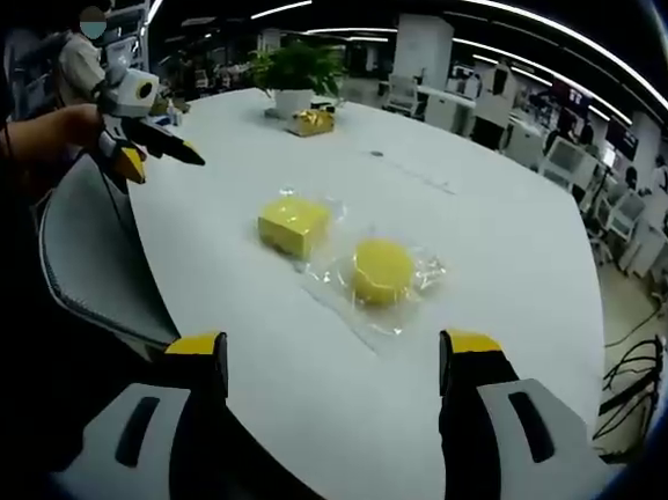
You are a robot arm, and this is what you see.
If they were matching objects, which would take up fewer pixels in this wrist-camera shot, the round yellow silicone block located at column 382, row 274 or the potted plant located at column 298, row 70?
A. the round yellow silicone block
B. the potted plant
B.

If you rotated this photo by 180 degrees, would the potted plant located at column 298, row 70 be the higher of the two, compared with the round yellow silicone block located at column 382, row 274?
A. no
B. yes
A.

